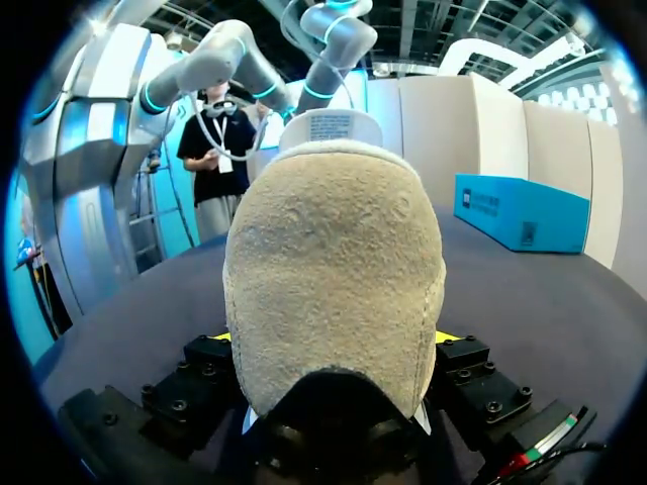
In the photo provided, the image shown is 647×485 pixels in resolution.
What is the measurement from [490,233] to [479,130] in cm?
140.9

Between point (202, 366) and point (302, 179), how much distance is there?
7.7cm

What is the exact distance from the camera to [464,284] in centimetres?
22.1

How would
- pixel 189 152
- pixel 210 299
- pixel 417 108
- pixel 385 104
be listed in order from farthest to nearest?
pixel 385 104, pixel 417 108, pixel 189 152, pixel 210 299

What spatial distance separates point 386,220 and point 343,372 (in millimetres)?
42

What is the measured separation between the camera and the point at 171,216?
67.20 inches

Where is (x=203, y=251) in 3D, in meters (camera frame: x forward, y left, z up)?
(0.355, 0.259, -0.004)

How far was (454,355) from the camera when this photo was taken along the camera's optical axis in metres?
0.066

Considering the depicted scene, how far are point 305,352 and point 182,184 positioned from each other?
266.9 centimetres

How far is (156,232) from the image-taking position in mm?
1608

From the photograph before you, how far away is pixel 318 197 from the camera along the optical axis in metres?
0.054

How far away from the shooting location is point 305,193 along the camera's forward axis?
0.055 meters

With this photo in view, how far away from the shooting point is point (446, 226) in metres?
0.484

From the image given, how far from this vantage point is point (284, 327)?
5.3 cm

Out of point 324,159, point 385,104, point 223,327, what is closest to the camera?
point 324,159

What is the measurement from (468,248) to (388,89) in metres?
1.910

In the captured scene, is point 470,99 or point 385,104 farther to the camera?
point 385,104

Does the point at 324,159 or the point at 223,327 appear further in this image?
the point at 223,327

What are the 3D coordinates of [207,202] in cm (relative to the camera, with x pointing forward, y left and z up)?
(104.2, 74.5, 26.6)

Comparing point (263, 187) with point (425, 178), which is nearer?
point (263, 187)

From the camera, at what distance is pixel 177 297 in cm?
19.8

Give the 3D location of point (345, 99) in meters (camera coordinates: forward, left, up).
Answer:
(1.427, -0.063, 1.216)

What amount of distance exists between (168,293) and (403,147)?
1938 millimetres
